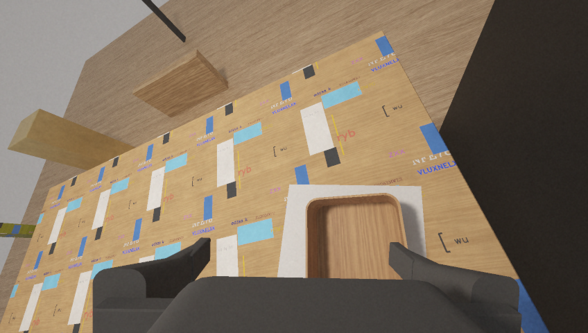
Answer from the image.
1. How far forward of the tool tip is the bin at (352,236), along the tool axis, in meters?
0.281 m
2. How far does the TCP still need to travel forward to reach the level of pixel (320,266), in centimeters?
28.4 cm
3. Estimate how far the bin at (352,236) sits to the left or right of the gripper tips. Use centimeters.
Right by 12.1 cm
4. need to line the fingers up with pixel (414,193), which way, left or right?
Right
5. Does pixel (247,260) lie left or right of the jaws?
Left
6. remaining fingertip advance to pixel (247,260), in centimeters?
35.8 cm
